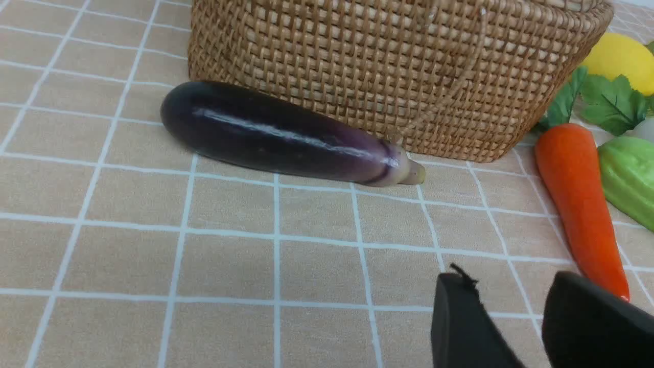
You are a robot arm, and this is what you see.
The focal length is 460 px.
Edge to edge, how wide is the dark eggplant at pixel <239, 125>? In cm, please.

4.1

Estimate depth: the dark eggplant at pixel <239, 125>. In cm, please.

25.6

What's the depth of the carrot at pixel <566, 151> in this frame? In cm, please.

33.9

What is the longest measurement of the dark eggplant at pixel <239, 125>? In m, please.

0.178

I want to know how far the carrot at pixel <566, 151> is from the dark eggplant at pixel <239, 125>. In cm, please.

23.8

